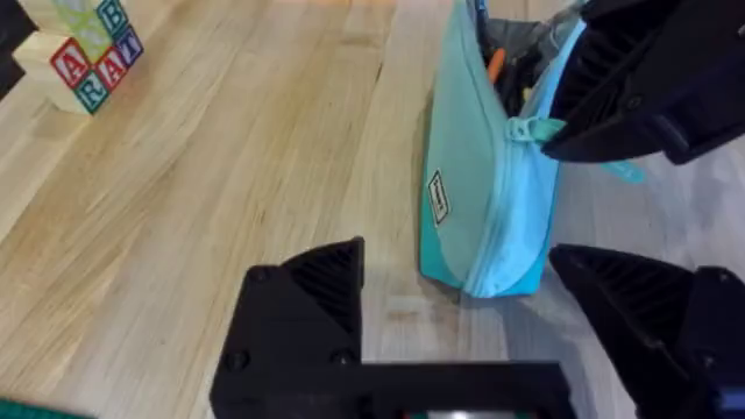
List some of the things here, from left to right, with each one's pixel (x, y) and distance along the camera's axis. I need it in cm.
- wooden alphabet block: [70, 62]; 32.7 cm
- wooden alphabet block: [90, 33]; 33.9 cm
- wooden alphabet block: [92, 93]; 35.4 cm
- wooden alphabet block: [111, 68]; 36.8 cm
- wooden alphabet block: [128, 44]; 38.3 cm
- orange pen: [495, 65]; 34.0 cm

